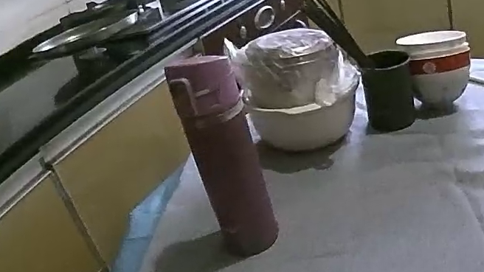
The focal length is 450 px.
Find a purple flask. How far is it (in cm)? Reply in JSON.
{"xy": [204, 91], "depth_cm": 39.7}
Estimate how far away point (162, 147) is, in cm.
78.3
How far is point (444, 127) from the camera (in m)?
0.641
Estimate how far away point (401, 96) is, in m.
0.644
